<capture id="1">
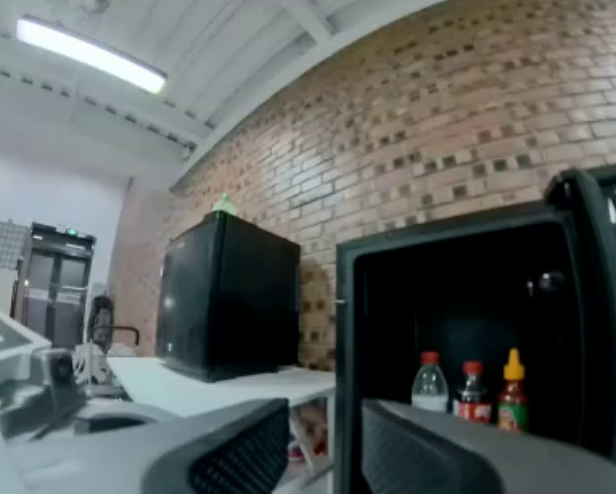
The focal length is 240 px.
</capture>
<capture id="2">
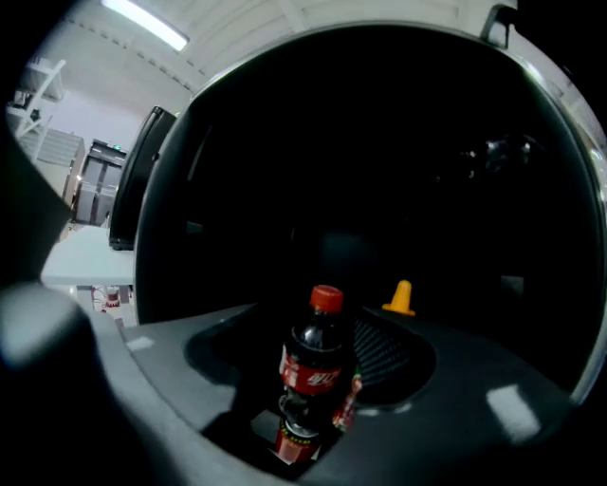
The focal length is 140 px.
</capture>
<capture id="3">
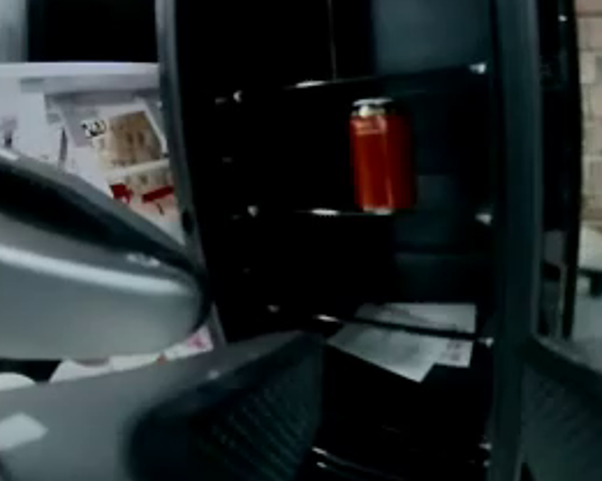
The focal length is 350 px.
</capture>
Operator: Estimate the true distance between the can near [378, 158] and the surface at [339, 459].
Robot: About 456 millimetres
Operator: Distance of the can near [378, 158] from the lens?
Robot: About 328 millimetres
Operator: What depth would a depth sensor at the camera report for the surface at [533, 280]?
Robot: About 154 millimetres
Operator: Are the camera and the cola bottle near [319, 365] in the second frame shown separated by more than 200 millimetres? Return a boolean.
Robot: False
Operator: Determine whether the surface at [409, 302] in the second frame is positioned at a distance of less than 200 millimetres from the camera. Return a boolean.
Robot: True
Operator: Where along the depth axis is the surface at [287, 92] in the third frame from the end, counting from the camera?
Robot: About 1516 millimetres
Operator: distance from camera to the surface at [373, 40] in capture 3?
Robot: About 512 millimetres
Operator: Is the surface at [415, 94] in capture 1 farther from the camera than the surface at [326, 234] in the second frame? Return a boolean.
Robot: True
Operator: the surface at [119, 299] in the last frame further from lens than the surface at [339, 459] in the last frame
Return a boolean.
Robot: False
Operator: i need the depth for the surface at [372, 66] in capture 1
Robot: About 1063 millimetres
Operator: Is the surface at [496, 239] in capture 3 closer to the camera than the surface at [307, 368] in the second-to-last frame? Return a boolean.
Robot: False
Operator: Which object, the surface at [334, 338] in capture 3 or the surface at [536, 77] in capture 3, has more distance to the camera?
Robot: The surface at [334, 338] in capture 3
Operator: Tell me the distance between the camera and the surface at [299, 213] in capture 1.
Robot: About 1097 millimetres
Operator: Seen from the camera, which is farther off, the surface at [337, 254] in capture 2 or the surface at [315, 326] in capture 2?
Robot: The surface at [337, 254] in capture 2
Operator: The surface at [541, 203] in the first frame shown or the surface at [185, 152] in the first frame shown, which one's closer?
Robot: The surface at [541, 203] in the first frame shown
